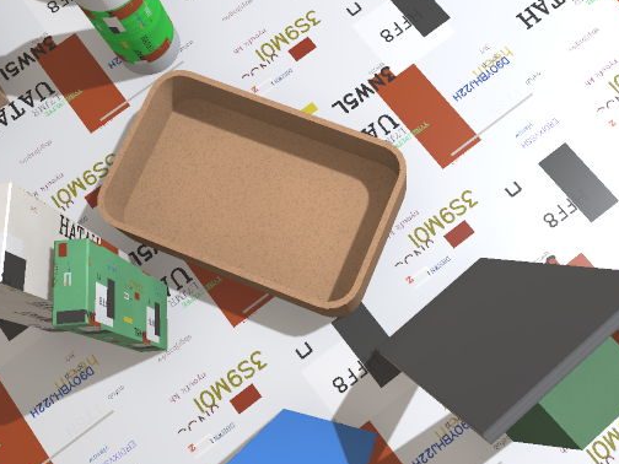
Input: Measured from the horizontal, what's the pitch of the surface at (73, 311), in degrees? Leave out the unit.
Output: 0
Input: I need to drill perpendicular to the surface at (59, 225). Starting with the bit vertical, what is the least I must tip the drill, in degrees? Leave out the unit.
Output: 90
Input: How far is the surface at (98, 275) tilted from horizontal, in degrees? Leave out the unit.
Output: 90
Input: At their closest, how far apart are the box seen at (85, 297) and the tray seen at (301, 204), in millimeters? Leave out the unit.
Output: 20
